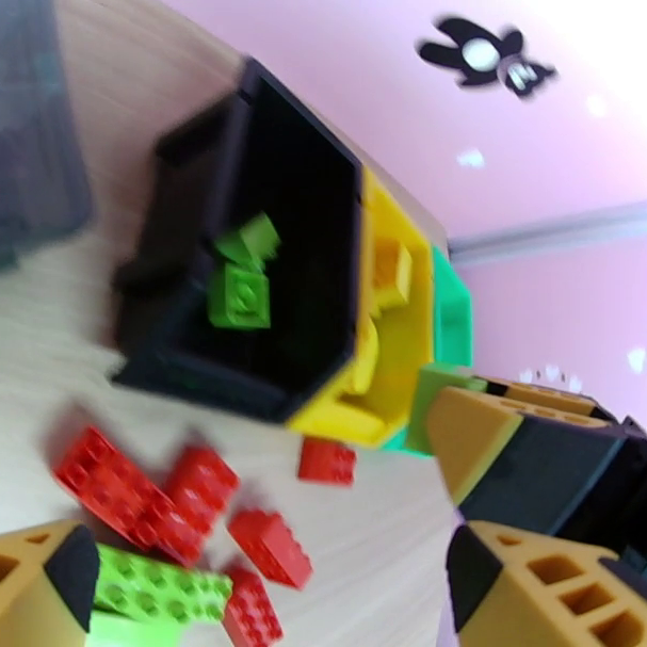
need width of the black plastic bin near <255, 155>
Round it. 13 cm
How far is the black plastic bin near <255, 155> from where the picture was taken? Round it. 29 cm
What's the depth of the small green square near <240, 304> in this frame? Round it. 26 cm
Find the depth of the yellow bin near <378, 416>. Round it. 35 cm
